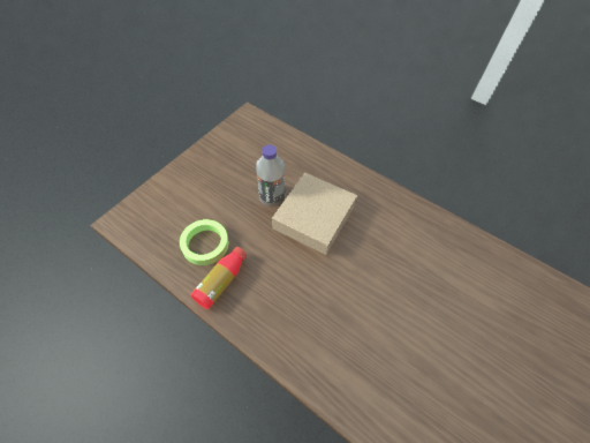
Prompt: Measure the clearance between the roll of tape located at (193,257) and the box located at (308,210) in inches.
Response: Approx. 4 in

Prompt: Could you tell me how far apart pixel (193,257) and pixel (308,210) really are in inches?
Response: Approx. 11 in

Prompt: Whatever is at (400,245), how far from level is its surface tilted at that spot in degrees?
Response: Approx. 0°

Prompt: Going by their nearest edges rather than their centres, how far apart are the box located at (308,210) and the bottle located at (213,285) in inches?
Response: Approx. 4 in

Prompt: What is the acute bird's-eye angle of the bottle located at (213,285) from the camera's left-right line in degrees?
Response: Approx. 57°

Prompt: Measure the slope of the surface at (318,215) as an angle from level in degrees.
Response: Approx. 0°

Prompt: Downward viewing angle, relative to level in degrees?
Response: Approx. 57°

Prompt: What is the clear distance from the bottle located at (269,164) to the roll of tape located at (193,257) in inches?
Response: Approx. 5 in

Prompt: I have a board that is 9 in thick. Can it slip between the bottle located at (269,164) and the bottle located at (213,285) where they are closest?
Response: No

